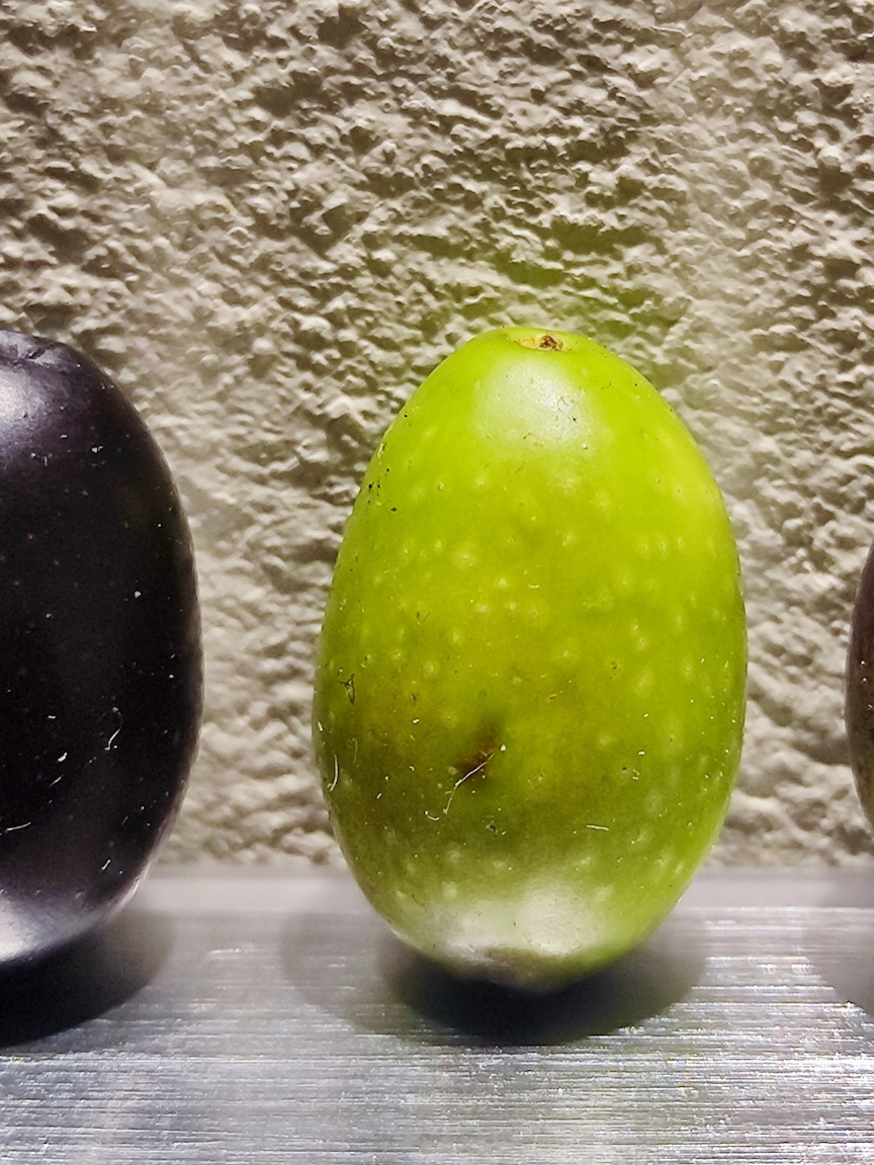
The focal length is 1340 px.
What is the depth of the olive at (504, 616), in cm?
5.0
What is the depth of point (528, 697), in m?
0.042
